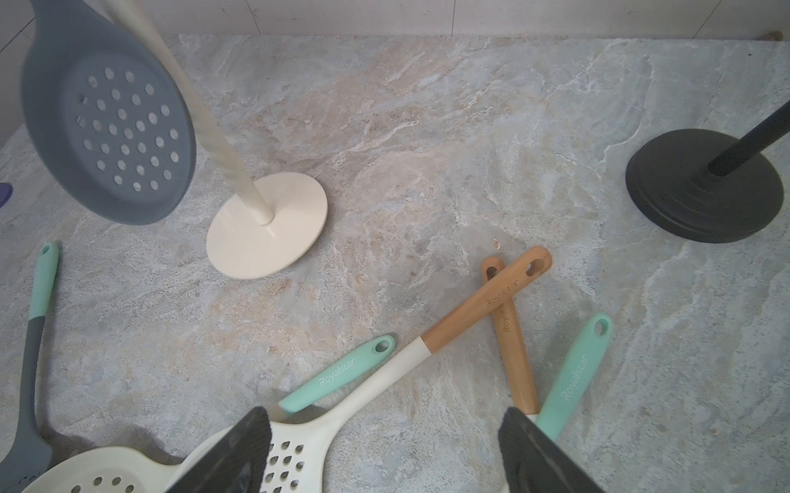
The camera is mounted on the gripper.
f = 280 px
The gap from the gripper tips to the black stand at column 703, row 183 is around 354 mm.
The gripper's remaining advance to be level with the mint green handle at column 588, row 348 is 102 mm.
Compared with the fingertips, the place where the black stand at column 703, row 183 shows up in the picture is higher.
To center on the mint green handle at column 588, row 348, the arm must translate right.
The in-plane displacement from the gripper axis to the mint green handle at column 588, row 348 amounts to 158 mm to the right and 64 mm down.
